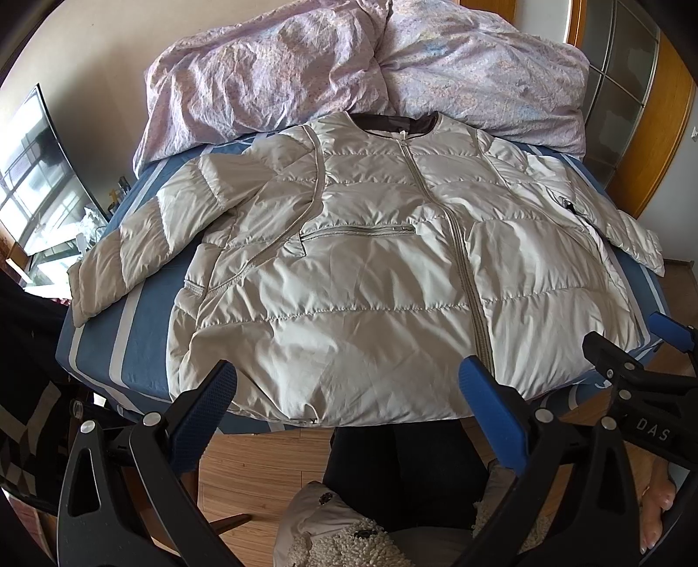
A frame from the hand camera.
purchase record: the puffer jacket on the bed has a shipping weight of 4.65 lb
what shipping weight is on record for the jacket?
4.65 lb
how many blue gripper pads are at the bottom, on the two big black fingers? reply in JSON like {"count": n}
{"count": 2}
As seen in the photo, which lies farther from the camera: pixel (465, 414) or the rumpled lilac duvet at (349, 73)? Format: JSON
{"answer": "rumpled lilac duvet at (349, 73)"}
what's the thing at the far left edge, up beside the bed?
It's a flat screen, like a TV or monitor, with window light reflecting off it.
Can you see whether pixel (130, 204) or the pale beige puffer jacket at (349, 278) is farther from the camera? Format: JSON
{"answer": "pixel (130, 204)"}
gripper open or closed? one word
Open
